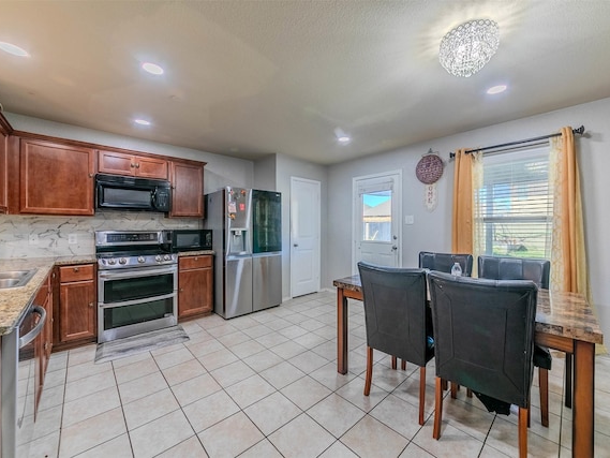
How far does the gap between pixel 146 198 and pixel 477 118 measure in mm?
4046

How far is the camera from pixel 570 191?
251 cm

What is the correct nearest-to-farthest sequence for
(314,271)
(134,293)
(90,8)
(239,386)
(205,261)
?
(90,8)
(239,386)
(134,293)
(205,261)
(314,271)

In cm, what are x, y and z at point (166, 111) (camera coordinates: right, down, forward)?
(-141, -121, 280)

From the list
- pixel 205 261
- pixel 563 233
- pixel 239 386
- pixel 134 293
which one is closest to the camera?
pixel 239 386

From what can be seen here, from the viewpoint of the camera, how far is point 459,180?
10.8 feet

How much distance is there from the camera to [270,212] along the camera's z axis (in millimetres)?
4198

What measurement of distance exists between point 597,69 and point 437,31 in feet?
4.74

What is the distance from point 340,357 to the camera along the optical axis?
2333 millimetres

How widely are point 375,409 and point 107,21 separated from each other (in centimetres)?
299

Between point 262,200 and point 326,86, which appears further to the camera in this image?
point 262,200

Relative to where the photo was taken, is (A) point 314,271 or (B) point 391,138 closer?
(B) point 391,138

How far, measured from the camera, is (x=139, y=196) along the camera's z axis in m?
3.48

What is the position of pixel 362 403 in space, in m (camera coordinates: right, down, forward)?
(0.42, 1.26, 1.95)

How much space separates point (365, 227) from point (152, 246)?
126 inches

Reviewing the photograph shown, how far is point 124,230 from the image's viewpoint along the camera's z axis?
3592 mm

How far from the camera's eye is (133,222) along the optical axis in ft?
12.1

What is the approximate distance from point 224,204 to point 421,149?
2.85 metres

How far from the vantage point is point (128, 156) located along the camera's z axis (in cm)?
339

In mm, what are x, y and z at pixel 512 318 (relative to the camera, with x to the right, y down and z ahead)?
(1037, 442, 1332)

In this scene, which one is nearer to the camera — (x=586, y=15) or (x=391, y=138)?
(x=586, y=15)

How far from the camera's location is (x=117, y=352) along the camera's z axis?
2.75 metres

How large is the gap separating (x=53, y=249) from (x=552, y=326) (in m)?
4.51
